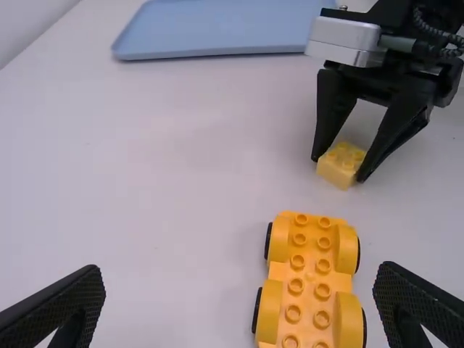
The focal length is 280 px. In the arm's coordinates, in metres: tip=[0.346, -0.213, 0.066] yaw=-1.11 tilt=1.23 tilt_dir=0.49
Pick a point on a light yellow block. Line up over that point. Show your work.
Light yellow block: pixel (338, 164)
Where the gripper would land: (256, 342)
Offset right in the picture ~ 0.077 m
Offset up in the picture ~ 0.132 m
Picture right, in the arm's axes = (cos(yaw), sin(yaw)) = (cos(-1.11), sin(-1.11)) = (0.445, -0.896)
Picture up, in the arm's axes = (-sin(yaw), cos(yaw)) = (0.896, 0.445)
Move = offset right * picture right + offset up * picture up = 0.077 * (0.445, -0.896) + 0.132 * (0.896, 0.445) = (0.153, -0.010) m
Goal = tip + move = (0.346, -0.213) + (0.153, -0.010) = (0.499, -0.223) m
Length of the move = sqrt(0.153**2 + (-0.010)**2) = 0.153 m
Lined up before moving (within 0.02 m)? 0.153 >= 0.02, so no
